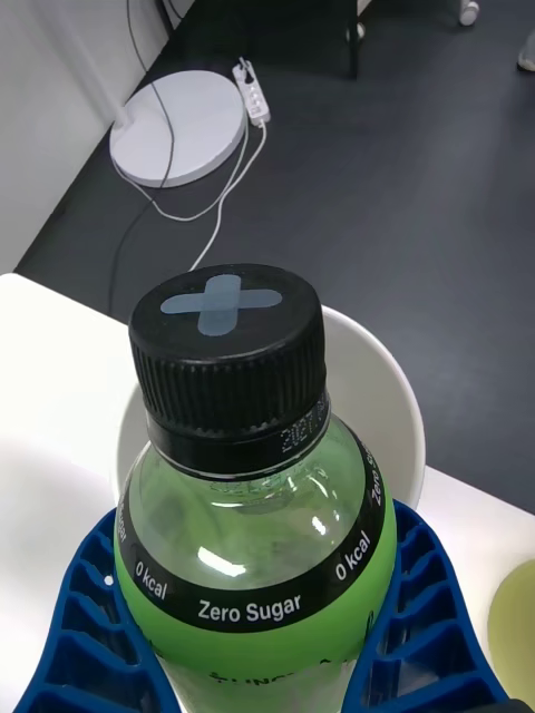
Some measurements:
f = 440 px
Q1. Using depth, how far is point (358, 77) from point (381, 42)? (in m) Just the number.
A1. 0.203

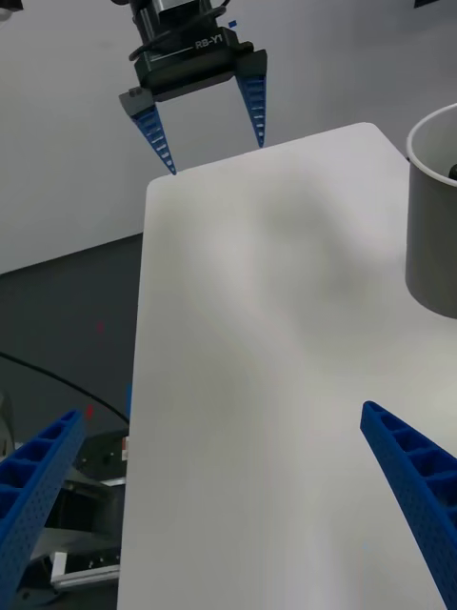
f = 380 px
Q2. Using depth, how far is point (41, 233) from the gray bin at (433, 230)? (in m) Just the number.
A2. 2.027

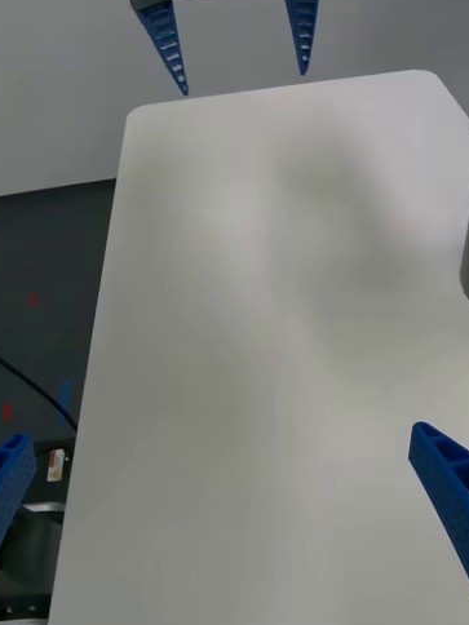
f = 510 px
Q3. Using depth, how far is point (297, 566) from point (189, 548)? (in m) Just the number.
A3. 0.095

